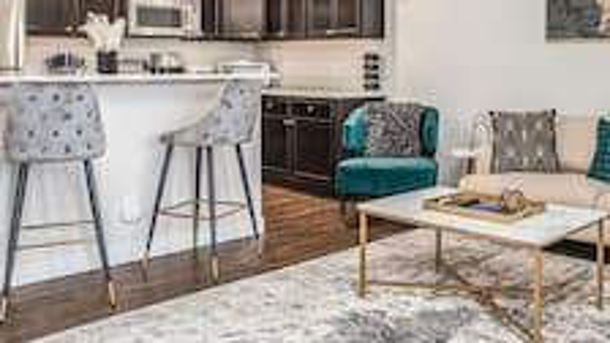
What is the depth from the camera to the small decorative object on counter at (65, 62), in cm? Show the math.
Edges: (44, 61), (85, 61)
Actual size across the view ~ 36.6 cm
Size in pixels = 85 - 44 = 41 px
Focal length ~ 690 px
Distance from the camera = focal length * actual size / size in pixels = 690 * 36.6 / 41 = 616.0 cm
